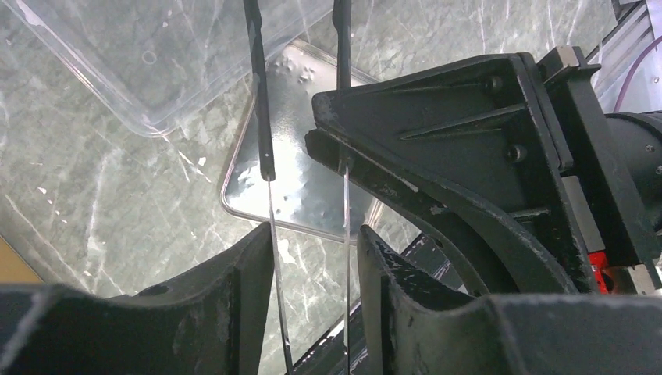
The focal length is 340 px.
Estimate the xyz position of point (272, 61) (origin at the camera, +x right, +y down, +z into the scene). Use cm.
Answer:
(-5.7, -12.5, 32.8)

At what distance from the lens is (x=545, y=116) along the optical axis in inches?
4.75

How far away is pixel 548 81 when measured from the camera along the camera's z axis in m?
0.12

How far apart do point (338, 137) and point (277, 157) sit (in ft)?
0.74

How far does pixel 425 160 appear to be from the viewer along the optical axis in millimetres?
129

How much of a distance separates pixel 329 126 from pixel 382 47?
0.28 meters

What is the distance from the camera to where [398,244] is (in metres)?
0.44

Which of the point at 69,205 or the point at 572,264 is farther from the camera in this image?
the point at 69,205

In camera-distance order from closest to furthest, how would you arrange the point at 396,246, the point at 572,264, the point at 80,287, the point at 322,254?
the point at 572,264 < the point at 80,287 < the point at 322,254 < the point at 396,246

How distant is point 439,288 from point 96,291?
345 millimetres

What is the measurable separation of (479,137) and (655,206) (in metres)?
0.07

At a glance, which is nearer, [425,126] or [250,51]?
[425,126]

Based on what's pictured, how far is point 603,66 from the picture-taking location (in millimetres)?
520

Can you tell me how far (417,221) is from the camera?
15.7cm

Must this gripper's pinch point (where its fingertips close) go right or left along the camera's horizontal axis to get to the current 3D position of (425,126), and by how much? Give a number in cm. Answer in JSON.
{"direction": "right", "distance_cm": 4.3}

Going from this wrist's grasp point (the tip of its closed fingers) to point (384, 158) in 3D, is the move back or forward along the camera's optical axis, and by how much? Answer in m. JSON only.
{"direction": "back", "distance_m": 0.022}

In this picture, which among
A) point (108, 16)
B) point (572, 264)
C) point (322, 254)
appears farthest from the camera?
point (322, 254)

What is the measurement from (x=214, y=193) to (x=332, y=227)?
13.8cm

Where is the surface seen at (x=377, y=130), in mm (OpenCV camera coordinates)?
(18, -23, 131)

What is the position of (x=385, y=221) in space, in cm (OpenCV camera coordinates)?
(6.9, 4.0, 42.1)

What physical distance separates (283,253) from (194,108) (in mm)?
177

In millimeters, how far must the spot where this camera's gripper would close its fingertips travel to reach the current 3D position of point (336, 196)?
238

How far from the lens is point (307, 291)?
40.1 cm

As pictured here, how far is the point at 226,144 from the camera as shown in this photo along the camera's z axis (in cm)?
32.9

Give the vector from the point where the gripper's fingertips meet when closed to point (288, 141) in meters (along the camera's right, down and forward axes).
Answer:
(-0.037, -0.067, 0.203)

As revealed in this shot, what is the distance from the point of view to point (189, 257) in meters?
0.34
